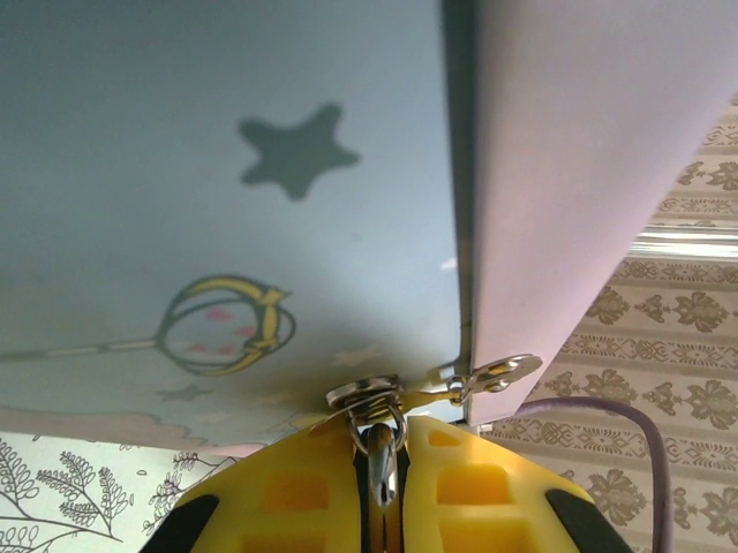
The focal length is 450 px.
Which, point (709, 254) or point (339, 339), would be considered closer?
point (339, 339)

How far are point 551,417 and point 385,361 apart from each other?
667mm

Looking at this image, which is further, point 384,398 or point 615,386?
point 615,386

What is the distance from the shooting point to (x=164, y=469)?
0.156 metres

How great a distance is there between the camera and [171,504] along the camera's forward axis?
0.160 metres

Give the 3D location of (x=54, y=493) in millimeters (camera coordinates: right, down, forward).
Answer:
(-82, 56, 115)

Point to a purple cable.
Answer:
[640,417]

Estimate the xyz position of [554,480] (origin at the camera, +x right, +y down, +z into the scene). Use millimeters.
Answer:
(27, 30, 66)

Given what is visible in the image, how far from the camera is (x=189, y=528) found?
0.057 m

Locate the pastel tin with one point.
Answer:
(230, 173)

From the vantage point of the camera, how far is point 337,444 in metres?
0.080

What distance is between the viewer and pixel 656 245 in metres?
0.733

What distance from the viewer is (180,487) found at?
16.5 centimetres

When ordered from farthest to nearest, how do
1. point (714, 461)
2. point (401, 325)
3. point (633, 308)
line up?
point (633, 308) > point (714, 461) > point (401, 325)

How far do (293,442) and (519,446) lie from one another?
0.643 m

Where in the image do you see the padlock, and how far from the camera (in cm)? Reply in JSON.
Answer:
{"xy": [383, 464], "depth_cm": 6.6}

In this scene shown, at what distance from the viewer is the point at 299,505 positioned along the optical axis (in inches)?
2.63

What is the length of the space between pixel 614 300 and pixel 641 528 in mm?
325

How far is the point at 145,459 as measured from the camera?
0.147m
